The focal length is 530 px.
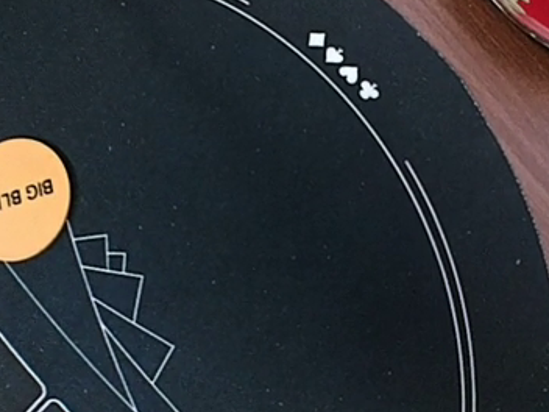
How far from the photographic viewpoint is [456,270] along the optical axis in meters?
0.21

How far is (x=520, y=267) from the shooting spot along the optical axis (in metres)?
0.21

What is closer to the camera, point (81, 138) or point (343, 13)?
point (81, 138)

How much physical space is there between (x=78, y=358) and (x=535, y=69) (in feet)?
0.82

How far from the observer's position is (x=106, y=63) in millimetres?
214

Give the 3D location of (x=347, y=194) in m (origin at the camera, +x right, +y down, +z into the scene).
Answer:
(0.029, -0.005, 0.212)

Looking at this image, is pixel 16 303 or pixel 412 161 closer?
pixel 16 303

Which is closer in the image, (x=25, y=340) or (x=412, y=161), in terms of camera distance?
(x=25, y=340)

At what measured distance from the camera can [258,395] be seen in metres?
0.19

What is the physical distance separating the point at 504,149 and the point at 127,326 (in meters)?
0.18

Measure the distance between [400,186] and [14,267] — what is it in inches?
6.30

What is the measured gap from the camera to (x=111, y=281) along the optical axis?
0.640 ft

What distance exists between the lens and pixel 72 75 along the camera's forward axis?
0.21 meters

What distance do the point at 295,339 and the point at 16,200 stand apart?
0.12m

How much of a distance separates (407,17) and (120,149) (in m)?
0.14

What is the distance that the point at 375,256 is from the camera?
0.682 feet

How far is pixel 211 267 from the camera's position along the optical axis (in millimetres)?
200

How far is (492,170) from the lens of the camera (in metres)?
0.22

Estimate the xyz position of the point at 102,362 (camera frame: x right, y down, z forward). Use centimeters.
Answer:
(-6.7, 5.8, 18.8)

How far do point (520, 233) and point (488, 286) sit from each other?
3.0 centimetres

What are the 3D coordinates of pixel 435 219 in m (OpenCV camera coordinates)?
(0.067, 0.005, 0.214)
